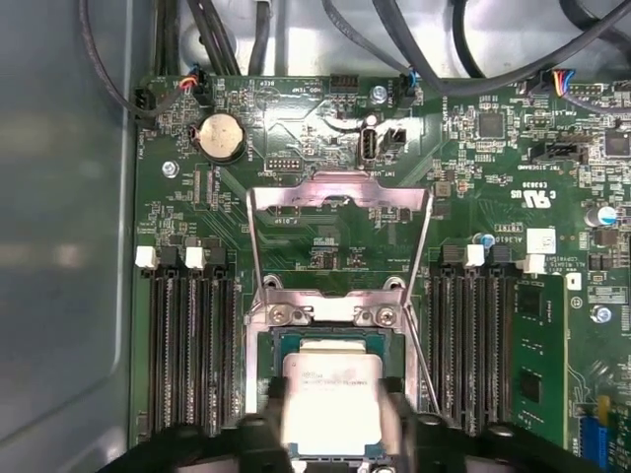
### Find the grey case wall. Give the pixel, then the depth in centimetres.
(59,246), 12.9 centimeters

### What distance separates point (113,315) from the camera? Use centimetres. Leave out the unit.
16.6

